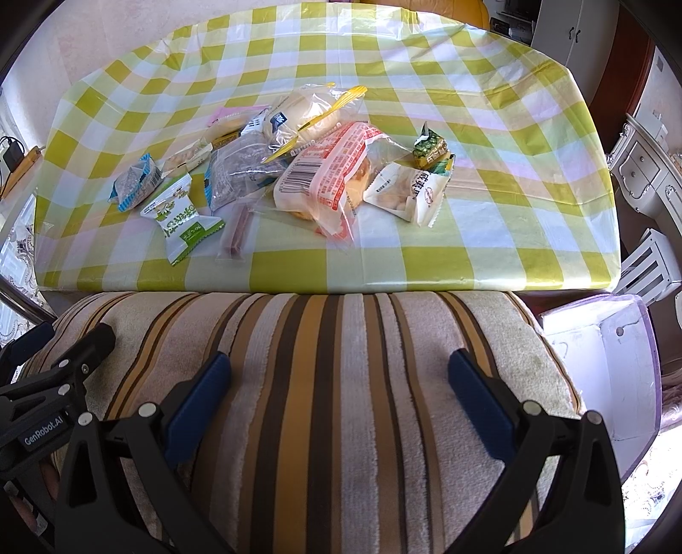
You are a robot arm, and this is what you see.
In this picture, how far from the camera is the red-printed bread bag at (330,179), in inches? 6.5 inches
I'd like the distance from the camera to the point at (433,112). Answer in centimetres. 31.8 centimetres
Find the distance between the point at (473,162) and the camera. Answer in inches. 10.2 inches
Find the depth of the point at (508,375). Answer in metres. 0.103 metres
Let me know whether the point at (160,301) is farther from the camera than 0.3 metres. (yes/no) no
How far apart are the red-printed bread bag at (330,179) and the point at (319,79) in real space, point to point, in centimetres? 36.2 centimetres
